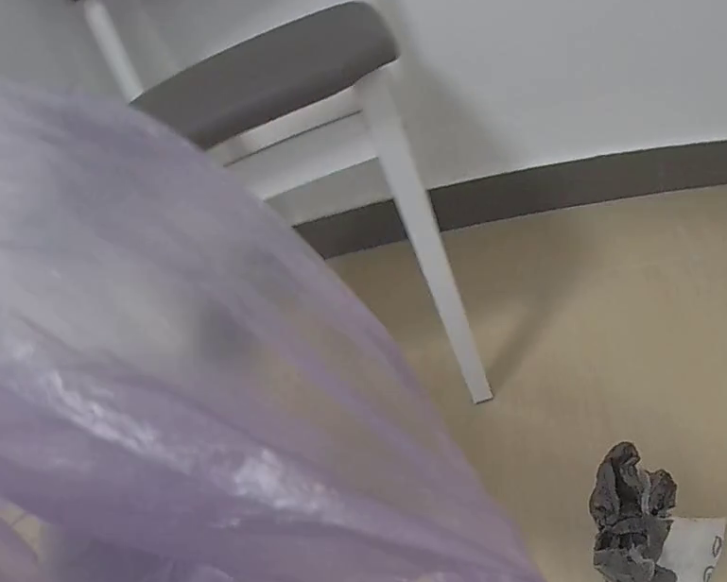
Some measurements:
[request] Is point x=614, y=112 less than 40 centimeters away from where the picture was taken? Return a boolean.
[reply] false
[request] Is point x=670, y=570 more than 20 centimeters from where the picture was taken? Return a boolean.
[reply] true
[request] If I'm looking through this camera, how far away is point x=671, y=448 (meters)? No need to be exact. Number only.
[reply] 0.45
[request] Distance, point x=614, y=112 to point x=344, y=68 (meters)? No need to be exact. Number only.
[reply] 0.58
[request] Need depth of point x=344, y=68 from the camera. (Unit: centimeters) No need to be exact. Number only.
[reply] 35
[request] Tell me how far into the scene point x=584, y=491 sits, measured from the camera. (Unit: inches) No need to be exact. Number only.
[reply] 18
